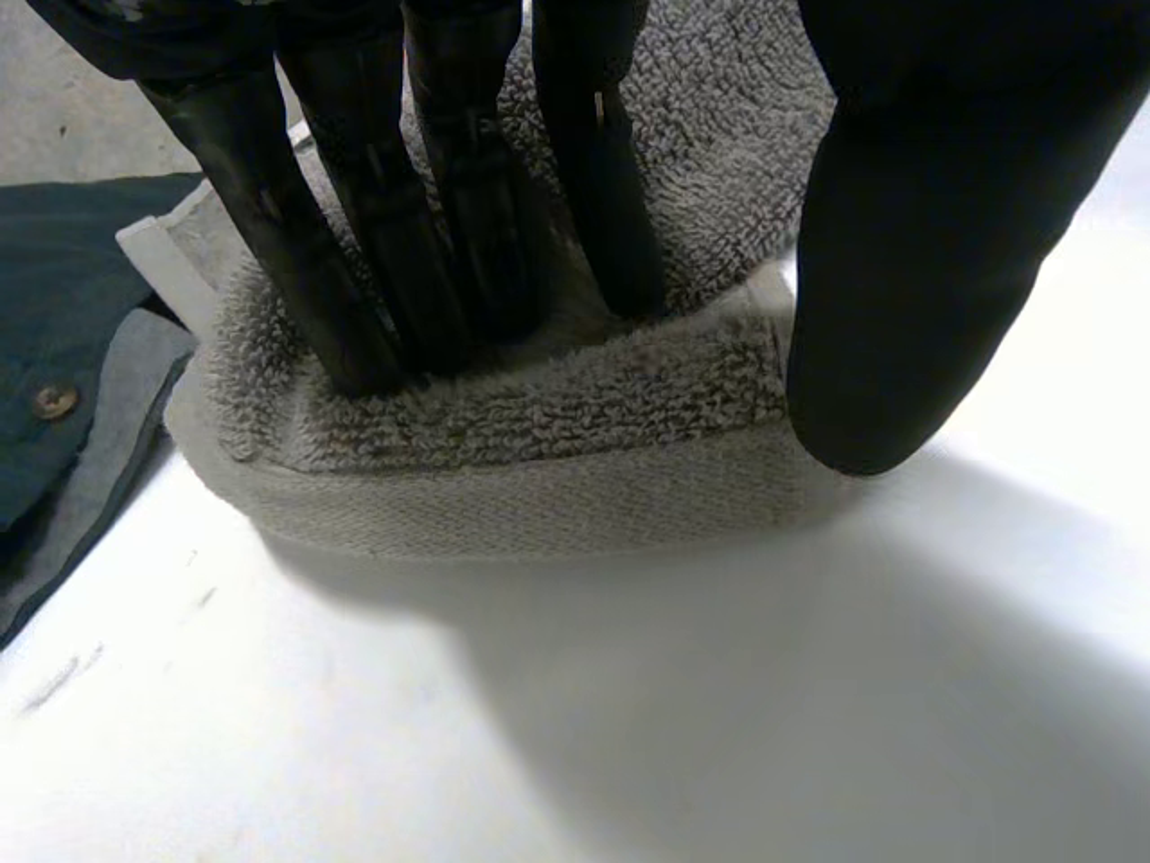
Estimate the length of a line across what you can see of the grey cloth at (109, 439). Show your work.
Actual span ≈ 11.9 cm
Endpoints: (23, 626), (165, 320)
Apparent span = √((165 - 23)² + (626 - 320)²) = 337 px
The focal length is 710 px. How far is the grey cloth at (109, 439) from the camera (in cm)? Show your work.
Distance from the camera = focal length · actual span / apparent span = 710 · 11.9 / 337 = 25.1 cm
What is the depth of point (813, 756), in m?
0.112
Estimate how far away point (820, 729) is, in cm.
11.4
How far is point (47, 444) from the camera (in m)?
0.262
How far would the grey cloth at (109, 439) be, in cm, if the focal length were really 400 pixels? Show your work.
Distance from the camera = focal length · actual span / apparent span = 400 · 11.9 / 337 = 14.1 cm
